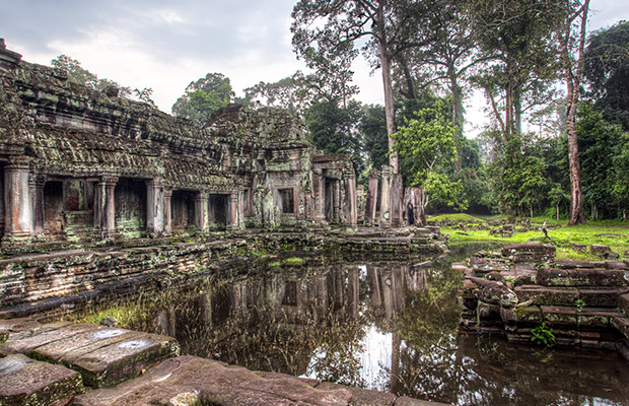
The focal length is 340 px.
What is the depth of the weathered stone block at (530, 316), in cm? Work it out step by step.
Edge pixels: (515, 315), (542, 315)
Physical size ≈ 34.6 cm
Size in the image = 542 - 515 = 27 px
Depth = focal length · physical size / size in the image = 340 · 34.6 / 27 = 435.7 cm
